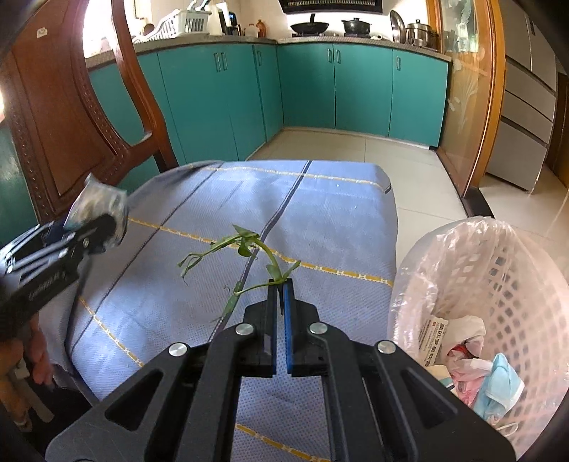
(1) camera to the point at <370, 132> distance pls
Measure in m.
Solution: 1.477 metres
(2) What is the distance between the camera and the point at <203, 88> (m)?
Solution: 0.767 metres
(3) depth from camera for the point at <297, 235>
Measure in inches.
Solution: 9.3 inches
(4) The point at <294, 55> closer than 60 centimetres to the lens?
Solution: no
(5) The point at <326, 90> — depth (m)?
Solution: 1.361 metres
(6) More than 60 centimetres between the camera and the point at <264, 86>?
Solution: yes
